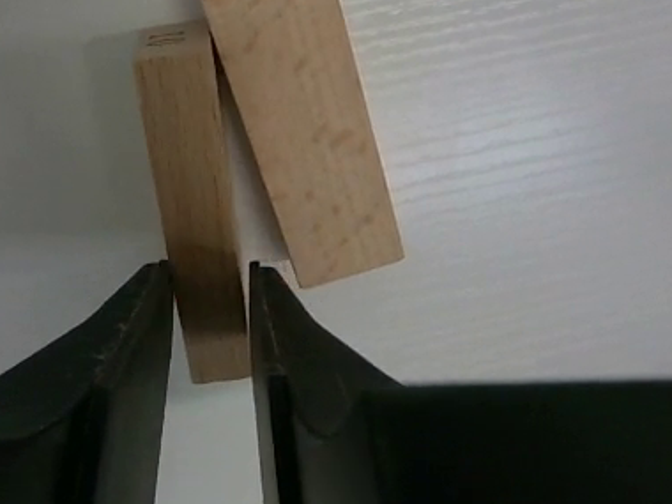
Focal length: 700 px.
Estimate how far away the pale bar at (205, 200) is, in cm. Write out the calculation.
Physical span ≈ 1.4 cm
Edges: (159, 208), (232, 197)
Apparent span = √((232 − 159)² + (208 − 197)²) = 74 px
Depth = focal length × physical span / apparent span = 700 × 1.4 / 74 = 13.2 cm
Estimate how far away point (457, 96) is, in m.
0.152
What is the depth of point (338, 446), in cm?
3.8
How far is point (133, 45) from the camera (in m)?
0.144
